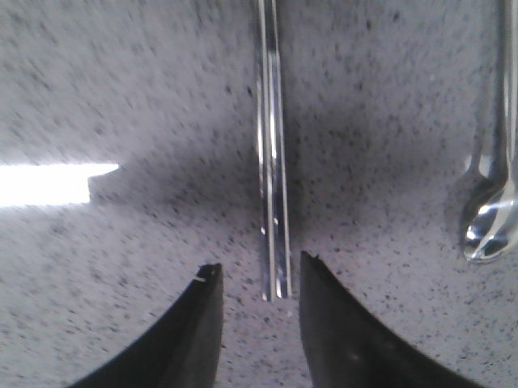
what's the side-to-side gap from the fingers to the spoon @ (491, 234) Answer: right 11.3cm
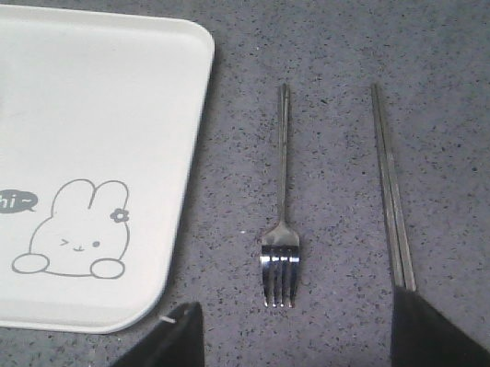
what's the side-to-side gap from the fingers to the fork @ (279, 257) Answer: left 1.2cm
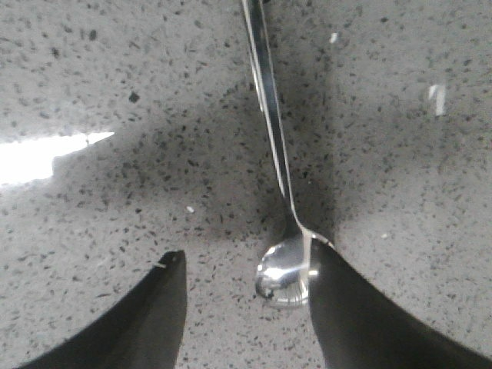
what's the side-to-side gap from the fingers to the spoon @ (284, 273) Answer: right 1.4cm
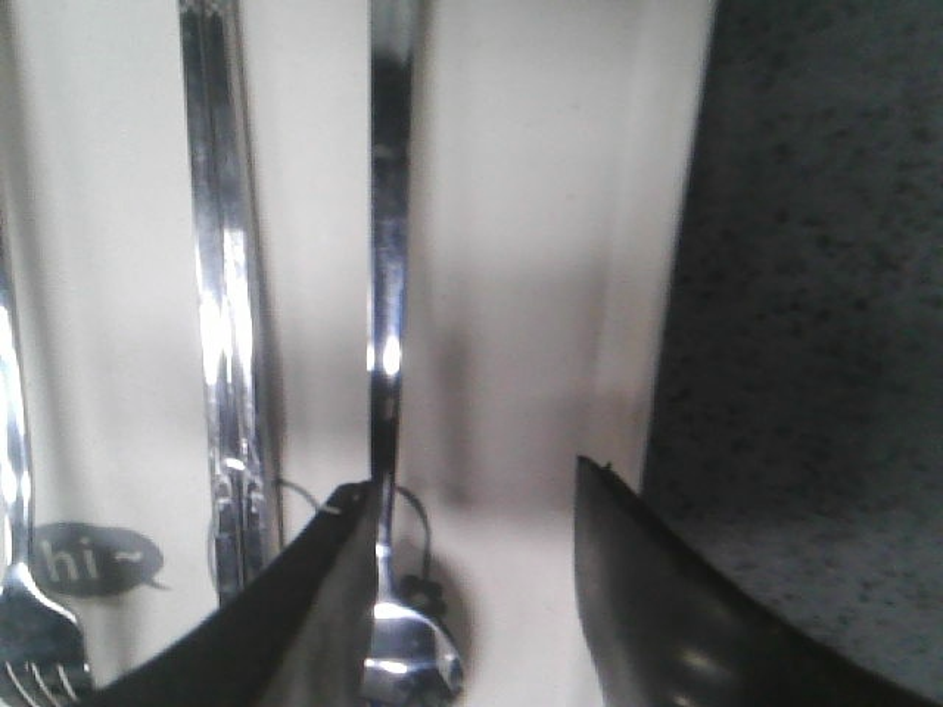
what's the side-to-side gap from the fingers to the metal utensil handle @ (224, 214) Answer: left 5.0cm
